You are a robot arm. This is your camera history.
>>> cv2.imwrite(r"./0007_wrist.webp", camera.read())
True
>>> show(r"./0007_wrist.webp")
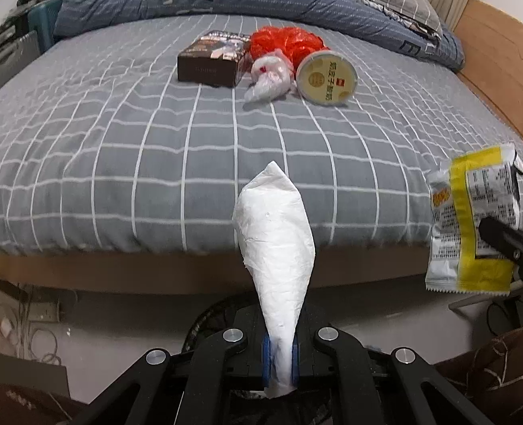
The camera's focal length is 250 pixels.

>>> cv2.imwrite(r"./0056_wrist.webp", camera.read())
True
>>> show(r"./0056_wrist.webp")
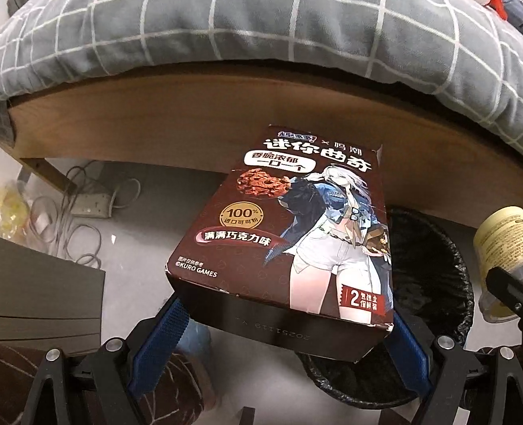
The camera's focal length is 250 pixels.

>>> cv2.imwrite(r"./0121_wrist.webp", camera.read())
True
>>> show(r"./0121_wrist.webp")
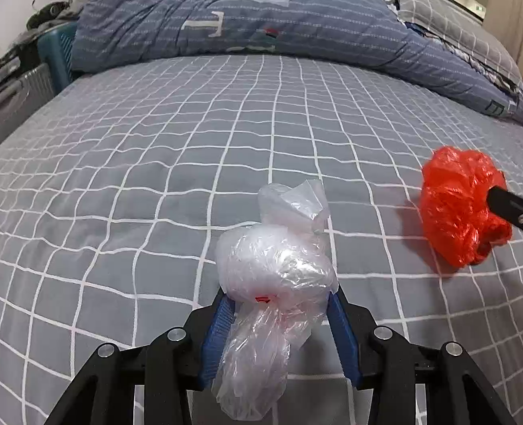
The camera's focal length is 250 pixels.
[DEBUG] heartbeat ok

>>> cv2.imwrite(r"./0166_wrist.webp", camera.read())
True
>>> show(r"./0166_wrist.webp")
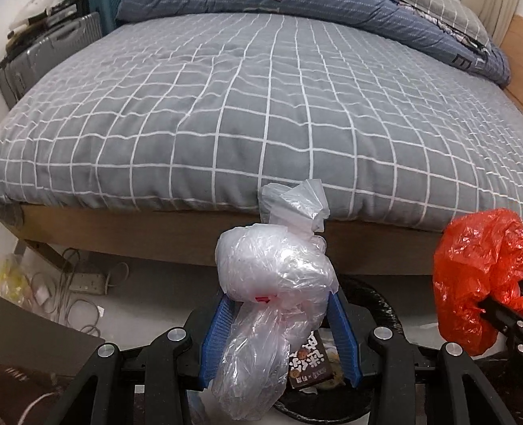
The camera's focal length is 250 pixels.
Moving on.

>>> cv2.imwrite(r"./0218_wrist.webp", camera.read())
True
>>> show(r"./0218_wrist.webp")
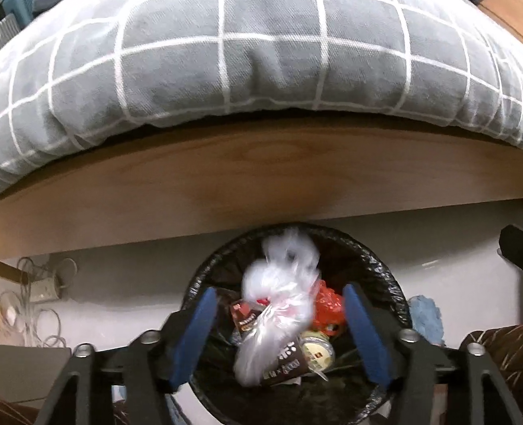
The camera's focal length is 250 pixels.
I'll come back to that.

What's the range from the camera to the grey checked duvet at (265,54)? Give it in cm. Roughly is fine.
10 cm.

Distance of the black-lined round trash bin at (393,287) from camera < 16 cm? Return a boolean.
False

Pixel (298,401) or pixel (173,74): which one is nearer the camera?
Pixel (173,74).

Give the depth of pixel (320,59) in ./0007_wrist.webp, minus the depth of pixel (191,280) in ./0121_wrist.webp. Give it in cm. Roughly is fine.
12 cm.

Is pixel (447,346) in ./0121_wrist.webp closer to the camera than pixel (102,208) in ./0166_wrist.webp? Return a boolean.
True

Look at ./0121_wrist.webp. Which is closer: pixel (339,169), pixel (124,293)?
Pixel (124,293).

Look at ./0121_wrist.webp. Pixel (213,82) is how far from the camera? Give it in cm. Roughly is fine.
45 cm.

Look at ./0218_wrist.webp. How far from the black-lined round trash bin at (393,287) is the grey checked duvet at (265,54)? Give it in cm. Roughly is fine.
28 cm.

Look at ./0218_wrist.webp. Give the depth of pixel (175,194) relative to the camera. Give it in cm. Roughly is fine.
21 cm.

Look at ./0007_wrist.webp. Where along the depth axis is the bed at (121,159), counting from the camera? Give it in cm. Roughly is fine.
21 cm.

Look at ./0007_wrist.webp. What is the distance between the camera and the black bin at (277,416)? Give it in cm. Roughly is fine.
32 cm.

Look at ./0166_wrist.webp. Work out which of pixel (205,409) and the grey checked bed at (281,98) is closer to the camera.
The grey checked bed at (281,98).

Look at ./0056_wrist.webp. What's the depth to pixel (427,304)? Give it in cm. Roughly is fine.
32 cm.

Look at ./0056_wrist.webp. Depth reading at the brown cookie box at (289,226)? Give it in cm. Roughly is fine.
10 cm.

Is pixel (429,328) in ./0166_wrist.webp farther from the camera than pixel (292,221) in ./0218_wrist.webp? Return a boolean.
True

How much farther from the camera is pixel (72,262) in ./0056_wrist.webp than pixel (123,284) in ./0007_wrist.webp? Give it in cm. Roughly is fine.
6 cm.

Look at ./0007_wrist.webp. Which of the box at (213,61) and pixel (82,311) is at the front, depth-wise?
The box at (213,61).

